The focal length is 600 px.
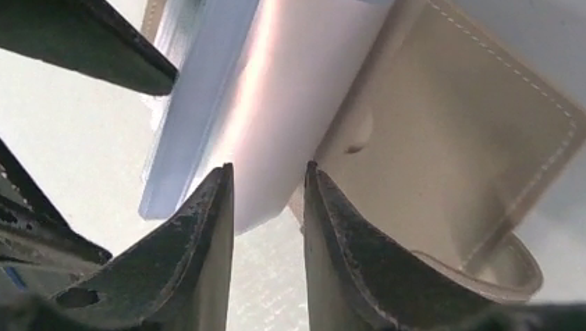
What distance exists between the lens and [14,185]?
0.338 metres

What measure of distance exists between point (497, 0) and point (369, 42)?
0.129 feet

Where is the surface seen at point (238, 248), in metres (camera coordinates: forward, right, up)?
(0.269, -0.024, -0.036)

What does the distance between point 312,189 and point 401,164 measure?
7.6cm

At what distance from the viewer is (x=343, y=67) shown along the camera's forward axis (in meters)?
0.177

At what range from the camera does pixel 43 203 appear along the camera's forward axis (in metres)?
0.331

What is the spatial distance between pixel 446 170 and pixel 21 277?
0.287 m

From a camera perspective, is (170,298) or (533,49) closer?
(170,298)

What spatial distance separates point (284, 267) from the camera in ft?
0.853

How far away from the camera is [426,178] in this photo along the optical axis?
19.3cm

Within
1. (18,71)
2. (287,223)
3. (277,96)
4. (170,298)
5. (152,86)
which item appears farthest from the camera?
(18,71)

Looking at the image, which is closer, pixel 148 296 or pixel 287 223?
pixel 148 296

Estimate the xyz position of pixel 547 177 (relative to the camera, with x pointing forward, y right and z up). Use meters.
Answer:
(0.165, 0.069, -0.003)

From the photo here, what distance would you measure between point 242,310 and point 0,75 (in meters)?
0.175

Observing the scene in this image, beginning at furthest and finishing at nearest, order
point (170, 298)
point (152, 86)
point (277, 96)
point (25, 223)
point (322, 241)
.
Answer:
point (152, 86) → point (277, 96) → point (25, 223) → point (322, 241) → point (170, 298)

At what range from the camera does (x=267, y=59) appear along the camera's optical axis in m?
0.163

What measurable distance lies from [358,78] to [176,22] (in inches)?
3.01

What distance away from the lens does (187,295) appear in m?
0.076

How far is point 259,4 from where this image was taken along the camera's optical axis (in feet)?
0.509

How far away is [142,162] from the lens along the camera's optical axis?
27.8 cm

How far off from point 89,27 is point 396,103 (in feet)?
0.323

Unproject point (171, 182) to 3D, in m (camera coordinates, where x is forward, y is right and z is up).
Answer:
(0.205, -0.041, -0.006)

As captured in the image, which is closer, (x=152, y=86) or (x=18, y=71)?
(x=152, y=86)
